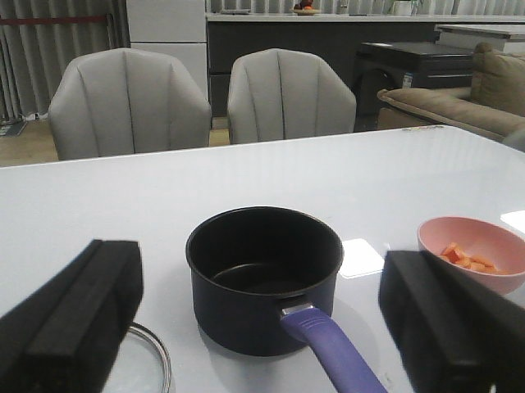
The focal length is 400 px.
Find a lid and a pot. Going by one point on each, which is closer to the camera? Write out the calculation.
Lid: at (152, 363), depth ≈ 39.8 cm
Pot: at (264, 274), depth ≈ 52.1 cm
Compare the depths: 39.8 < 52.1
Answer: lid
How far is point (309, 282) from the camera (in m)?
0.496
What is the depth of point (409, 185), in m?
0.800
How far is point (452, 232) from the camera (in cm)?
56.0
